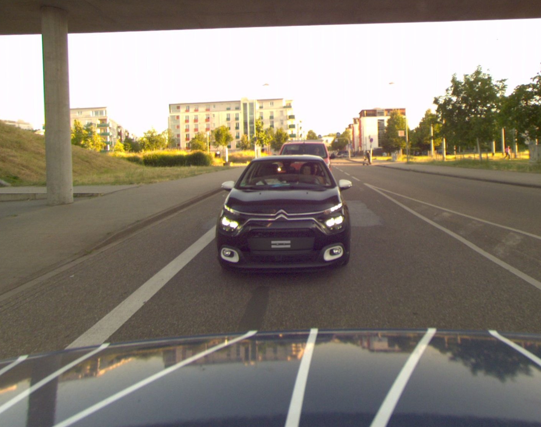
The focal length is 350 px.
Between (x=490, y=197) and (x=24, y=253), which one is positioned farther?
(x=490, y=197)

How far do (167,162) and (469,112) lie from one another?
28193mm

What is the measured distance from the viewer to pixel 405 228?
7086 mm

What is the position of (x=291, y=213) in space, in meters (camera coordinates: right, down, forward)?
(0.29, -0.01, 4.28)

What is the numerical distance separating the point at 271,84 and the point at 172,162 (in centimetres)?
1279

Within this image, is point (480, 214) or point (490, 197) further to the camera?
point (490, 197)

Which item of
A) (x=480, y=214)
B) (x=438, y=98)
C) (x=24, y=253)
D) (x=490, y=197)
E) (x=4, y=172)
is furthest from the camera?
(x=438, y=98)

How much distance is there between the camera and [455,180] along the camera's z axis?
16697 millimetres

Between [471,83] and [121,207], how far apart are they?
25.4 m

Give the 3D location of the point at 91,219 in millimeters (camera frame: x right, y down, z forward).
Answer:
(-4098, 60, 8908)

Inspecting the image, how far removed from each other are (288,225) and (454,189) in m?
11.7

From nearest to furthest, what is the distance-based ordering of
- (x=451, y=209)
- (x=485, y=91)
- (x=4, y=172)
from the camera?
(x=451, y=209)
(x=4, y=172)
(x=485, y=91)

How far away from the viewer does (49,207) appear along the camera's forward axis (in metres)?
10.5

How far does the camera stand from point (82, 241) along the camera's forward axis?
6.91m

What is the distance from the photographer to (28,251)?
646 centimetres

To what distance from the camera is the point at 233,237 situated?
422 centimetres

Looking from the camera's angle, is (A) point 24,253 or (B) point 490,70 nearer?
(A) point 24,253

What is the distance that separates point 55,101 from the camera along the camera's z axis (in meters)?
10.1

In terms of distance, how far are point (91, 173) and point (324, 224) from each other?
22885 millimetres

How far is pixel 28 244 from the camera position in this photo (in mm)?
6879

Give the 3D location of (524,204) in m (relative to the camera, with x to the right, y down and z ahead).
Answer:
(7.42, -0.23, 9.35)

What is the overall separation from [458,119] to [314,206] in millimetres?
27775

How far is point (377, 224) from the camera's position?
7.58 metres
